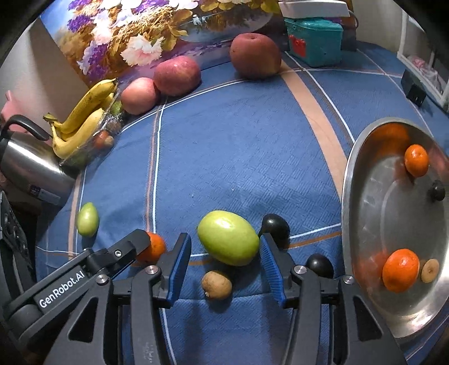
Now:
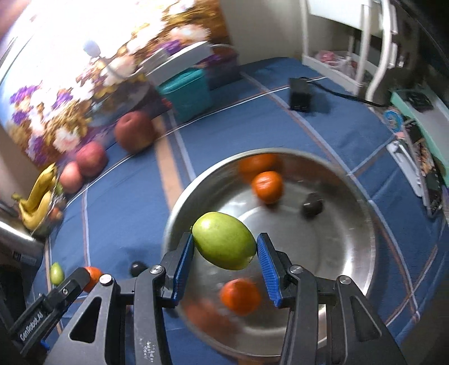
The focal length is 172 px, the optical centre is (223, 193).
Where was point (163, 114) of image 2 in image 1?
[281, 52]
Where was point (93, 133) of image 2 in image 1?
[183, 49]
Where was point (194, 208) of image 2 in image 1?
[365, 156]
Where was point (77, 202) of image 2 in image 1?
[143, 125]
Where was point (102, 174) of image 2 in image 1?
[191, 94]
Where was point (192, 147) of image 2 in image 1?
[333, 93]
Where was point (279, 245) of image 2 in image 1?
[417, 221]
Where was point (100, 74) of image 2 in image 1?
out of view
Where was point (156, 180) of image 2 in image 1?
[294, 112]
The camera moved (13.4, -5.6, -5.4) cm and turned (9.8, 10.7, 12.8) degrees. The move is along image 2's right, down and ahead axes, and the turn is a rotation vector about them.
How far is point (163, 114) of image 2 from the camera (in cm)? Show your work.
Match in image 1: (281, 52)
Lens distortion: too large to triangulate
Estimated depth ~ 34.1 cm
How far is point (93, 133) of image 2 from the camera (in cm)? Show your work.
Match in image 1: (183, 49)
Lens distortion: too large to triangulate
Estimated depth ~ 29.6 cm
